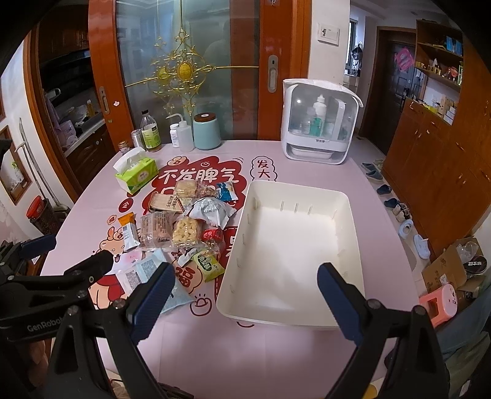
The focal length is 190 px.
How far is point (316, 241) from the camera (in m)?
0.435
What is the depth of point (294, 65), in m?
0.538
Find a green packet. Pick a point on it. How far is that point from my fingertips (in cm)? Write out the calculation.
Where the fingertips would meet: pixel (247, 263), depth ≈ 12.9 cm
Green packet: pixel (208, 265), depth ≈ 37.9 cm
Ahead = object depth - fingertip depth = 37.9 - 12.9 = 25.0 cm
Right of the fingertips ≈ -7.9 cm
Down from the fingertips ≈ 7.7 cm
Distance = sqrt(ahead^2 + right^2 + down^2) = sqrt(25.0^2 + (-7.9)^2 + 7.7^2) = 27.3 cm
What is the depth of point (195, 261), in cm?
38.6
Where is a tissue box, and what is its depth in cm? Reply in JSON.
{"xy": [137, 176], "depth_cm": 54.3}
